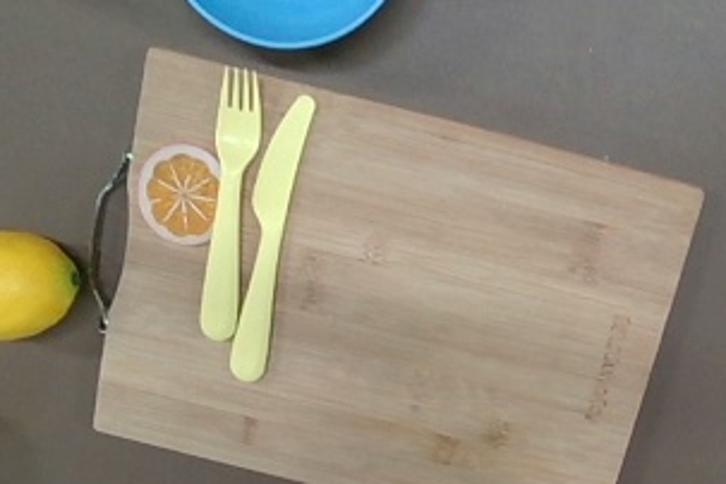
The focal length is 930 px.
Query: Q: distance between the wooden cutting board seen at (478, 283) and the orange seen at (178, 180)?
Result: Straight line: 18.5cm.
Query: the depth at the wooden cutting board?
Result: Maybe 55.6cm.
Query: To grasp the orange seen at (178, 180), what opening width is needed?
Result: Somewhere near 4.6cm.
